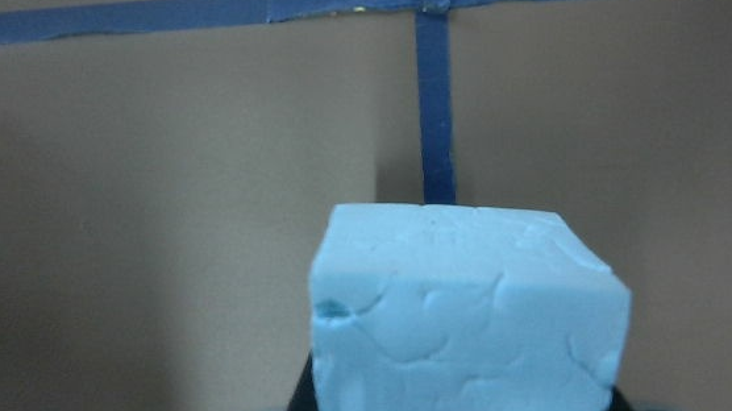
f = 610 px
In image space, the end effector points at the block after moving up.
